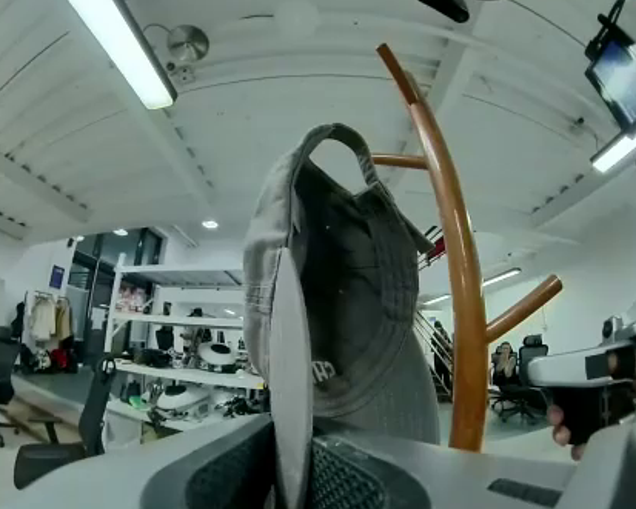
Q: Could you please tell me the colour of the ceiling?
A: White.
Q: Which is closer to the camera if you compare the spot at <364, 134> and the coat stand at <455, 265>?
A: the coat stand at <455, 265>
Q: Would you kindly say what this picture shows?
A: A gripper is holding a grey cap by its brim next to a wooden stand with pegs, inside a bright workshop or office.
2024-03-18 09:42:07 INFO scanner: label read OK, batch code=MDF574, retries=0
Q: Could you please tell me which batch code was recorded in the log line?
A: The recorded batch code is MDF574.
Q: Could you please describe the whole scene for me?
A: A grey cap is held in a gripper in the foreground, beside a brown wooden stand with branching pegs. Behind it is a bright indoor room with white shelves full of equipment, black office chairs and clothes hanging on a rack. A person appears to be sitting in the background on the right, and strip lights hang from the white ceiling.
